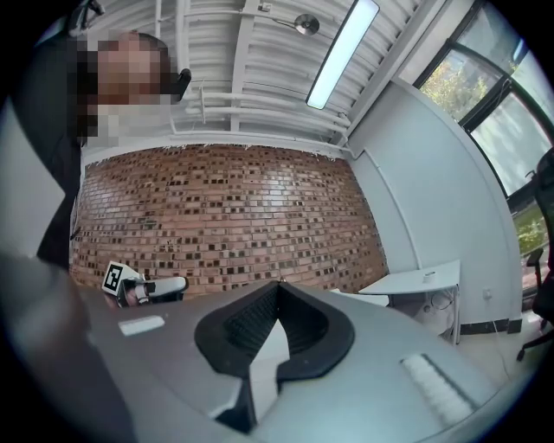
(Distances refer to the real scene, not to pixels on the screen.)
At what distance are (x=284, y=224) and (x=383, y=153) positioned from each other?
1500 mm

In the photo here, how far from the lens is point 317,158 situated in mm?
1650

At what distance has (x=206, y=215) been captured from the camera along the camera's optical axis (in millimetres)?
990

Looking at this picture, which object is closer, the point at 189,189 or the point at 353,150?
the point at 189,189

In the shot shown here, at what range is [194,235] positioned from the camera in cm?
90.5

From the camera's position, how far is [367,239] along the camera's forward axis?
1339mm

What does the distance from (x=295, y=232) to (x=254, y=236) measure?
35.7 cm

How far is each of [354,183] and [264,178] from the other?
1265 mm

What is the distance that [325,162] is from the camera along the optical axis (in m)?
1.67

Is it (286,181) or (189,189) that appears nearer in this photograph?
(189,189)

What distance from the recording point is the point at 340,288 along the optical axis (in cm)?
103.7

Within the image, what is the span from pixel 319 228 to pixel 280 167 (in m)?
0.79

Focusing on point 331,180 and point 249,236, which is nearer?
point 249,236

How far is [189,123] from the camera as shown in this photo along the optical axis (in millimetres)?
1322

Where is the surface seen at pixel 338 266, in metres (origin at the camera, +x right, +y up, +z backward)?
(0.549, -0.452, -1.118)

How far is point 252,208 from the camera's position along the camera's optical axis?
1.12 metres

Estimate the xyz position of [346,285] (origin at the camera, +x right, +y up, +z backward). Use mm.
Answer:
(621, -630, -1062)

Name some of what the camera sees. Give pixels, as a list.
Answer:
- tape (430, 276)
